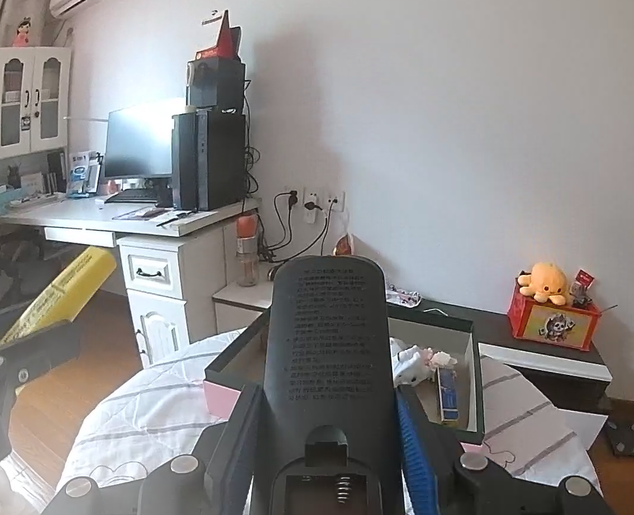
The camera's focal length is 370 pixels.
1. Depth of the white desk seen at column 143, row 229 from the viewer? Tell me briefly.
Close to 43.5 inches.
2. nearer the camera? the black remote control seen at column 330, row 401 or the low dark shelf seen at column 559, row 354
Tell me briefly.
The black remote control.
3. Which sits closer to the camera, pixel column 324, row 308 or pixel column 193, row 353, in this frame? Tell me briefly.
Should be pixel column 324, row 308.
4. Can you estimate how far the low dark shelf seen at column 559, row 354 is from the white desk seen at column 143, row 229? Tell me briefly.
About 57.2 inches apart.
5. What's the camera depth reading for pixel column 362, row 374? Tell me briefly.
4.2 inches.
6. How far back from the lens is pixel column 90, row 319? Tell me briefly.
Around 73.2 inches.
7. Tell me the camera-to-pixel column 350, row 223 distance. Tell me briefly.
Roughly 56.4 inches from the viewpoint.
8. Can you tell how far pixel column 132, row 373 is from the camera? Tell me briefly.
Approximately 56.3 inches.
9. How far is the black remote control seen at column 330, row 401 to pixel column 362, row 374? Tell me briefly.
I get 0.5 inches.
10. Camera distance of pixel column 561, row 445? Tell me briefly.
Roughly 11.6 inches from the viewpoint.
